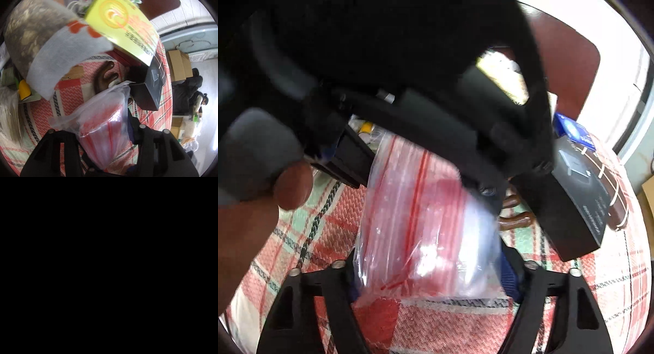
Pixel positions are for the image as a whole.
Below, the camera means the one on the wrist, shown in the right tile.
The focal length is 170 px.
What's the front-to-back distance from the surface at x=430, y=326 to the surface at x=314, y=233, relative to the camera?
3.9 cm

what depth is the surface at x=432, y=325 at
10.3 cm

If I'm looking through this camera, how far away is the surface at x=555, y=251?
14.5 cm

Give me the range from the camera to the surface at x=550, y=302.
10.8 cm

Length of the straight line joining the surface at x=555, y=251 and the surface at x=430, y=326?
15.4 cm

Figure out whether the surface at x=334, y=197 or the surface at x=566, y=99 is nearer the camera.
The surface at x=334, y=197

